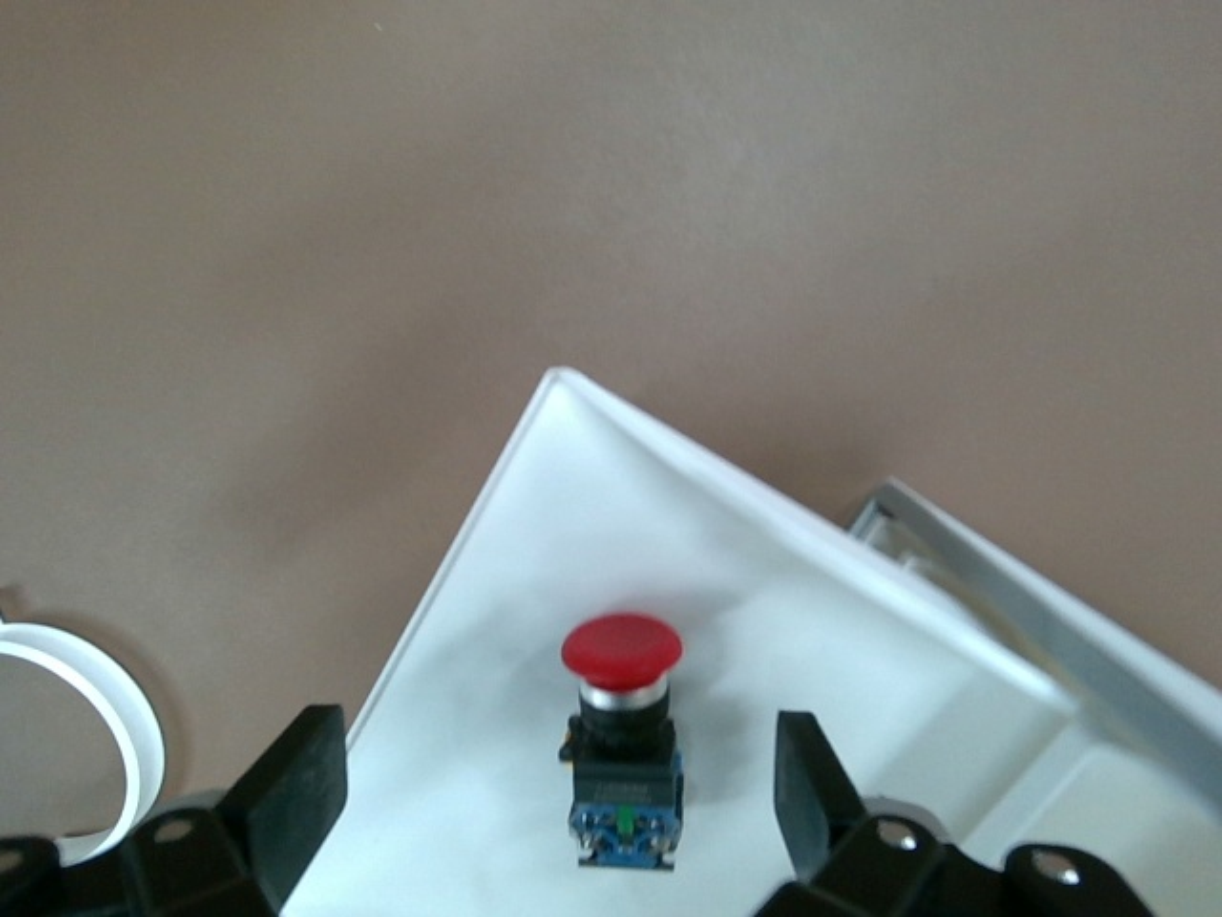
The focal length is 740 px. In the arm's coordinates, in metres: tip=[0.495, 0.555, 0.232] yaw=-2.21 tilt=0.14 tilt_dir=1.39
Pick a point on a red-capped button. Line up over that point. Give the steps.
Red-capped button: at (621, 650)
Spot straight below the gripper: (616, 583)
Gap right in the image: about 0.004 m
Gap up in the image: about -0.013 m
Image right, in the arm's axes = (cos(yaw), sin(yaw)) = (cos(-2.21), sin(-2.21)) = (-0.597, -0.803)
Image up, in the arm's axes = (-sin(yaw), cos(yaw)) = (0.803, -0.597)
Move = gap right * image right + gap up * image up = 0.004 * (-0.597, -0.803) + (-0.013) * (0.803, -0.597) = (-0.013, 0.005) m
Target = tip + move = (0.495, 0.555) + (-0.013, 0.005) = (0.482, 0.560) m
Distance to move = sqrt((-0.013)^2 + 0.005^2) = 0.014 m
Lined up before the move (within 0.02 m)? 0.014 < 0.02, so yes
